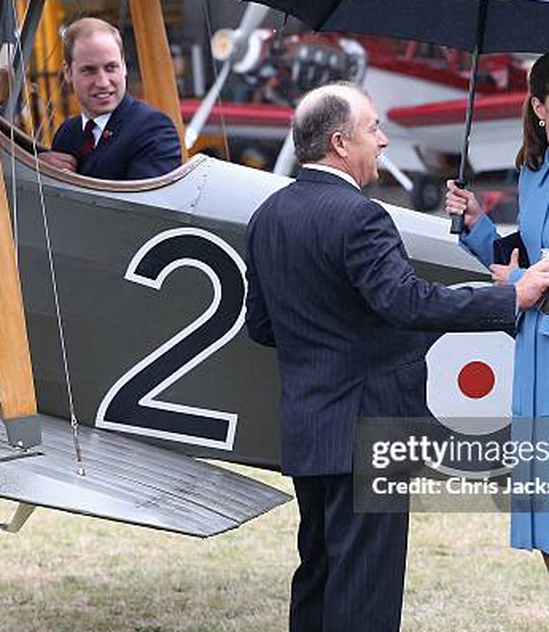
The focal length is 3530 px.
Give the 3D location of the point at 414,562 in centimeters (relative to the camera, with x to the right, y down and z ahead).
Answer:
(55, 96, 1375)

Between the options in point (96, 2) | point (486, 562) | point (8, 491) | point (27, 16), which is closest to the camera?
point (8, 491)

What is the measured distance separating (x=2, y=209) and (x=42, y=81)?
63.2 feet

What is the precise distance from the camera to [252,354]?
33.7 ft

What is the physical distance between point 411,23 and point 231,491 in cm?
137

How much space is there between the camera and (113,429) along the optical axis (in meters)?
10.2

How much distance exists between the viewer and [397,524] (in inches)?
331

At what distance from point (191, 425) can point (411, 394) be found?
1.89 m

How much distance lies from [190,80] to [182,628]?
21.4 m

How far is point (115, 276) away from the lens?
33.3 ft

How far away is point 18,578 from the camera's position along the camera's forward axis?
1380cm

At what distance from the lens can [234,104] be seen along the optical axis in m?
32.7

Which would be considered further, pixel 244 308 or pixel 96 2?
pixel 96 2

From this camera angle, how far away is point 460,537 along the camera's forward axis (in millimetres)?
14564

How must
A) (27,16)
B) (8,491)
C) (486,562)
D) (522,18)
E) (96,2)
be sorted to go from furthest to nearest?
(96,2)
(486,562)
(27,16)
(522,18)
(8,491)

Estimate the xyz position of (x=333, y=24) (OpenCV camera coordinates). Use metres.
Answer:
(0.16, -0.80, 9.63)

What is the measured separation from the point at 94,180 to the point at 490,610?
109 inches

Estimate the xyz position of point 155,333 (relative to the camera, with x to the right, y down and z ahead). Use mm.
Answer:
(-344, 51, 10186)

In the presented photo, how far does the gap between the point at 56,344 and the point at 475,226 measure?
1485 mm

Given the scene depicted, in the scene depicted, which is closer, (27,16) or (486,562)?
(27,16)

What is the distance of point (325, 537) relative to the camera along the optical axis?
8.49m

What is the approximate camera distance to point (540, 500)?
8891mm

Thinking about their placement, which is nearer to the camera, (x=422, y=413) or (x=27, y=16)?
(x=422, y=413)
